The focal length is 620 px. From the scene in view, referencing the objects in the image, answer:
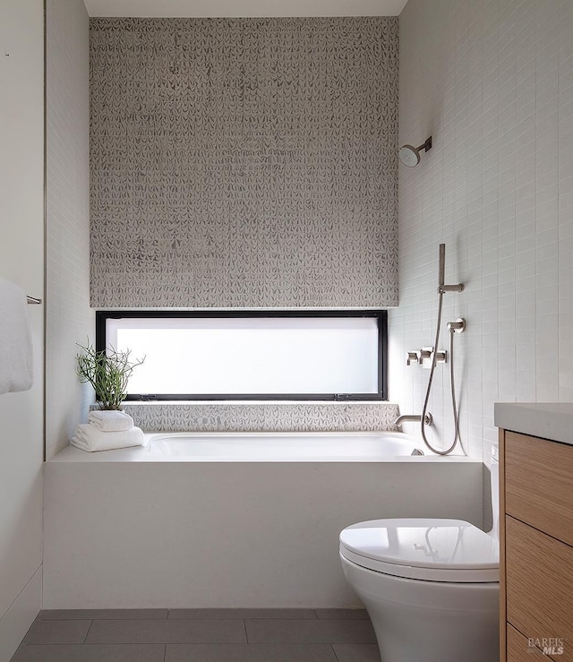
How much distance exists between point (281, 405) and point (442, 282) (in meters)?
1.21

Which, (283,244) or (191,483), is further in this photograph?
(283,244)

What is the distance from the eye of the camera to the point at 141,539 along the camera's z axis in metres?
2.51

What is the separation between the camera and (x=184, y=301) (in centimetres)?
340

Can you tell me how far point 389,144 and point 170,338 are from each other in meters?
1.65

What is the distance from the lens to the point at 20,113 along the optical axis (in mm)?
2242

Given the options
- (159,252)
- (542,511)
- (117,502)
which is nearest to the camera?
(542,511)

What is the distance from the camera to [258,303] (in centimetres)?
341

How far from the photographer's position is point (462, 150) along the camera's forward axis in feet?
8.52

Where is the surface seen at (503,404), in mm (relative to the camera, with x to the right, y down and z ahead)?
(441, 149, 1263)

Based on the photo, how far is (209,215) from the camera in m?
3.40

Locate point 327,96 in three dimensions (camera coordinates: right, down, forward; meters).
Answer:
(0.23, -1.30, 3.45)

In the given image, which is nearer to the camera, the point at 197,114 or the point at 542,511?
the point at 542,511

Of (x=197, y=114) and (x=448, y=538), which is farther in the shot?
(x=197, y=114)

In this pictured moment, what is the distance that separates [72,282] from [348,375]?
63.2 inches

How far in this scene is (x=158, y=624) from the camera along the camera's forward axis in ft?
7.87

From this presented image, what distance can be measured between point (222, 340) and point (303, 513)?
1338 mm

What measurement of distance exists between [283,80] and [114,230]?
125 centimetres

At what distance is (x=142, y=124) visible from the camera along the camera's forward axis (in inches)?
134

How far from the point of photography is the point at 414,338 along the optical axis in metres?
3.15

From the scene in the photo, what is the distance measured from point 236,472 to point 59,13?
2.17 m

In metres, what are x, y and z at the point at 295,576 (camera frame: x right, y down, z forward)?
(0.04, 1.00, 2.53)

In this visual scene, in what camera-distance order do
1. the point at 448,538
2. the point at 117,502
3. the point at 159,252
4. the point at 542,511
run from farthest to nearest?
the point at 159,252
the point at 117,502
the point at 448,538
the point at 542,511
